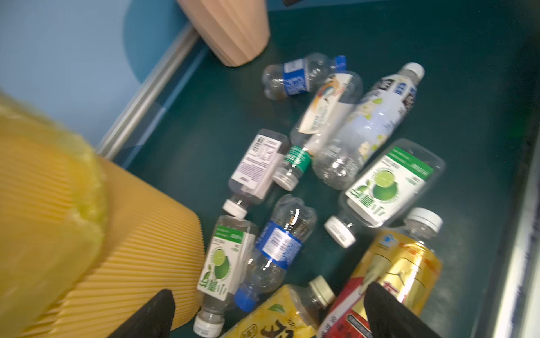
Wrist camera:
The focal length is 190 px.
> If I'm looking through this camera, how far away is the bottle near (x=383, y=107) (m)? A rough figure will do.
About 0.26 m from the camera.
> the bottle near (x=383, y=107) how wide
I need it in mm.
Maybe 61 mm.
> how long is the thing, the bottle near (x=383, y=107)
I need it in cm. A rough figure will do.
My estimate is 22 cm.
